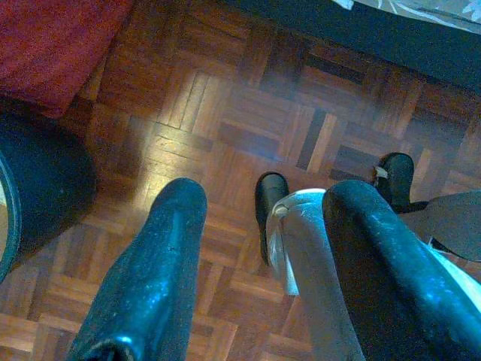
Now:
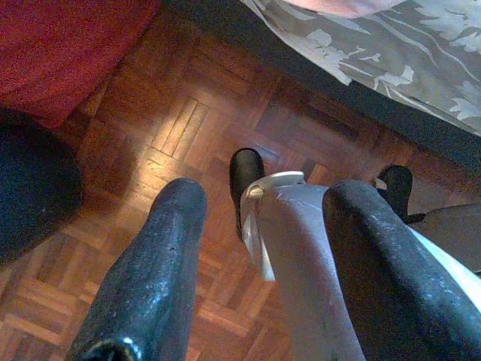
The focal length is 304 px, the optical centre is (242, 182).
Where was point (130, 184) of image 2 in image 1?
[142, 164]
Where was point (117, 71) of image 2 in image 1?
[111, 49]
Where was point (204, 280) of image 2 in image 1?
[230, 250]
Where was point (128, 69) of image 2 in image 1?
[122, 47]
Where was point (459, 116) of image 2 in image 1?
[473, 17]
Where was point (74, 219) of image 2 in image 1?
[90, 207]
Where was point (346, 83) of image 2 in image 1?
[349, 7]
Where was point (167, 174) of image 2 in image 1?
[177, 147]
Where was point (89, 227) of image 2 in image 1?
[107, 214]
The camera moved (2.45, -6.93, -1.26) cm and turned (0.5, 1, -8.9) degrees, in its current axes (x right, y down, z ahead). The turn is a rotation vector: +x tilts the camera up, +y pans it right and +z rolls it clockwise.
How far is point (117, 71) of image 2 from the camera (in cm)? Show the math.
Same point in image 1: (111, 49)
Lens distortion: small
With the camera's turn undone = (111, 49) rotated by (-0.5, -1, 8.9) degrees = (127, 32)
Parallax in y = 32 − 71 = -39 px
Pixels from centre = 32 − 182 = -150 px
Depth = (focal length × move down − pixels from centre × move ahead) ÷ parallax = (304 × (-6.93) − (-150) × (-1.26)) ÷ (-39) = (-2106.72 − 189) ÷ (-39) = -2295.72 ÷ (-39) = 58.9 cm
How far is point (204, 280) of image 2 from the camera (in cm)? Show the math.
Same point in image 1: (230, 250)
Lens distortion: small
With the camera's turn undone = (230, 250) rotated by (-0.5, -1, 8.9) degrees = (214, 250)
Parallax in y = 250 − 280 = -30 px
Pixels from centre = 250 − 182 = 68 px
Depth = (focal length × move down − pixels from centre × move ahead) ÷ parallax = (304 × (-6.93) − 68 × (-1.26)) ÷ (-30) = (-2106.72 − (-85.68)) ÷ (-30) = -2021.04 ÷ (-30) = 67.4 cm
